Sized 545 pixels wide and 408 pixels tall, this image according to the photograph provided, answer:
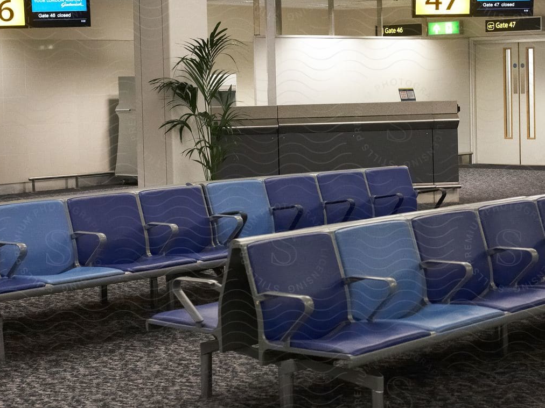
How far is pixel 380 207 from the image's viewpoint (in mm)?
7951

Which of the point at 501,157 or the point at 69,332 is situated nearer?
the point at 69,332

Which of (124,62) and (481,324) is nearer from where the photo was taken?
(481,324)

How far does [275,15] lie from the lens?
13967mm

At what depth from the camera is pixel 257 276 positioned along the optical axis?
4188mm

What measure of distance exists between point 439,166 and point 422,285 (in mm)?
7148

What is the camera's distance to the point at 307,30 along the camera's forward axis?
1883 cm

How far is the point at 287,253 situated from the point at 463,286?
1.12 meters

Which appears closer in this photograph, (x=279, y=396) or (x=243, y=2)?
(x=279, y=396)

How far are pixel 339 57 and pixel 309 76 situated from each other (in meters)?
0.77

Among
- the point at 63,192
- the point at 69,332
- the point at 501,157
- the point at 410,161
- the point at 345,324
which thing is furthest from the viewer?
the point at 501,157

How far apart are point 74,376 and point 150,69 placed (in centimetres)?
519

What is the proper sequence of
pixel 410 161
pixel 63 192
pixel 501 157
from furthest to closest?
1. pixel 501 157
2. pixel 63 192
3. pixel 410 161

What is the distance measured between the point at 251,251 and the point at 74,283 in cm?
178

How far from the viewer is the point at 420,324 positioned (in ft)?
14.2

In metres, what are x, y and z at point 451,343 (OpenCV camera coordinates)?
(0.97, 0.76, 5.47)

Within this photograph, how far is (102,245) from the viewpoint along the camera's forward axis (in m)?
6.14

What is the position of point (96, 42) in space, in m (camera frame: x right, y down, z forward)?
(-2.65, -2.43, 15.42)

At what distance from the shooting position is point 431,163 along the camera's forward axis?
1174cm

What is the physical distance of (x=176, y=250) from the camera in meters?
6.60

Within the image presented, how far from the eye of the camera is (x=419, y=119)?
11684mm

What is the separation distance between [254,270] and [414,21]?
15309 mm

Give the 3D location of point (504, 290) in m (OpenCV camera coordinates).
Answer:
(1.18, 0.44, 5.09)
